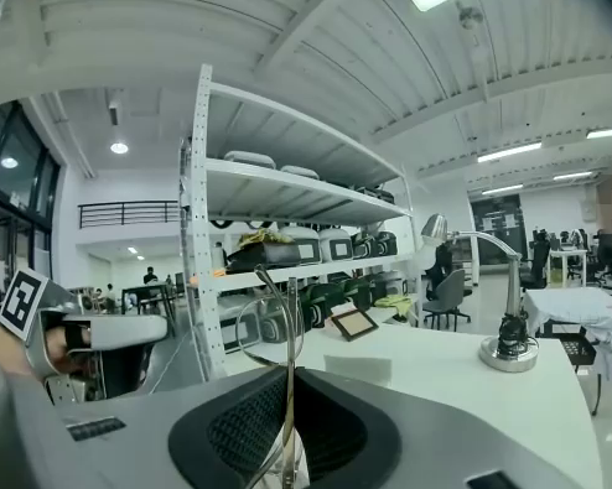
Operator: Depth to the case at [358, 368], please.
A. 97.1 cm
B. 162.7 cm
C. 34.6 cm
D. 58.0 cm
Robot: C
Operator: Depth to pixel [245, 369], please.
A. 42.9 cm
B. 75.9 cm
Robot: A
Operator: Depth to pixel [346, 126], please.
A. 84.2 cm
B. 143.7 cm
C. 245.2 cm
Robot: C
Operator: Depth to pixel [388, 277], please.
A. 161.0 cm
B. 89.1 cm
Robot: A
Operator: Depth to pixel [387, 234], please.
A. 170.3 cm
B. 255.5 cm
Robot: A
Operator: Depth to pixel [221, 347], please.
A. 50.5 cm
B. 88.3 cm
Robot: A
